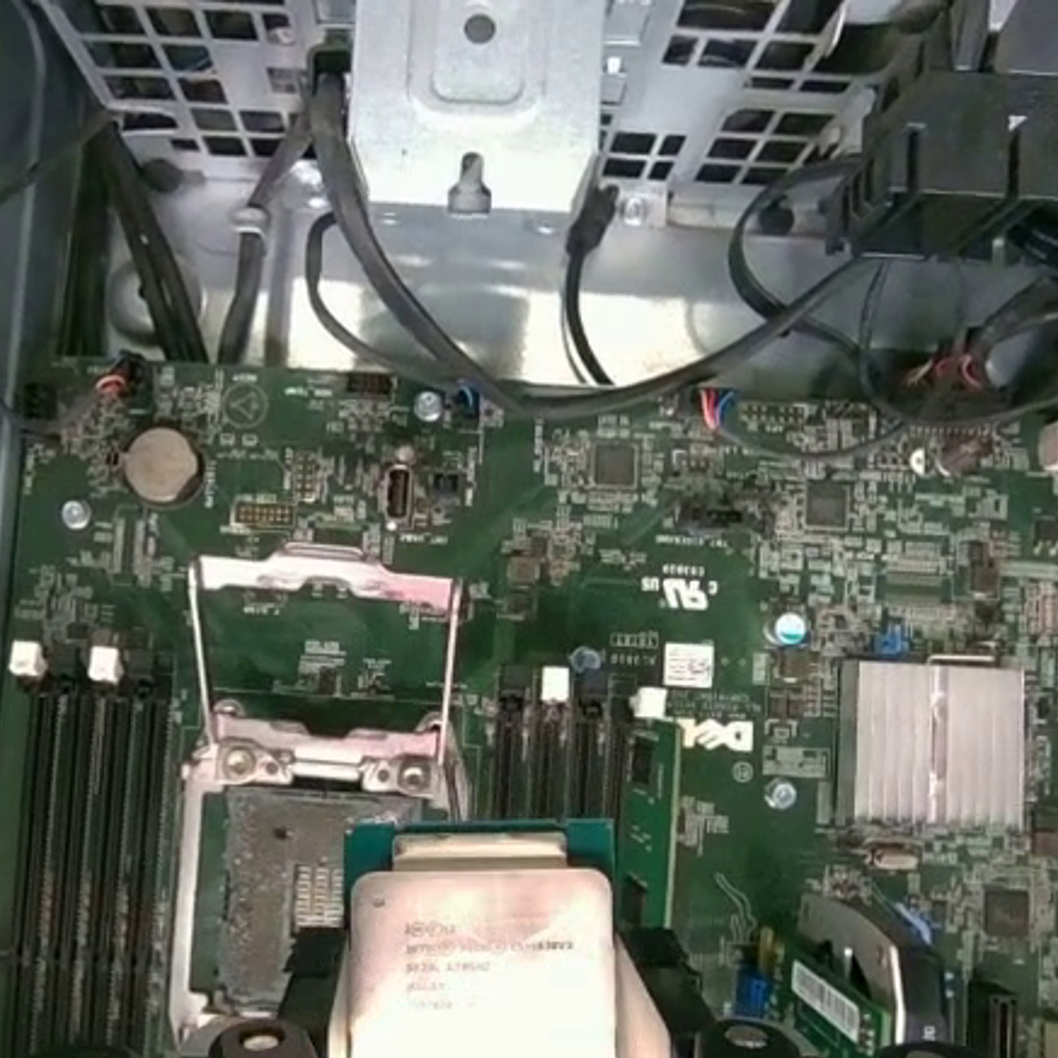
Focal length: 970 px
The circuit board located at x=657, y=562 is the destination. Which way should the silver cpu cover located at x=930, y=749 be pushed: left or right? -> Left.
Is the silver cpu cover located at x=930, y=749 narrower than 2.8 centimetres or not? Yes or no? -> No.
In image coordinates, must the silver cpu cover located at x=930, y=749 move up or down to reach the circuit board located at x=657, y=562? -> Up.
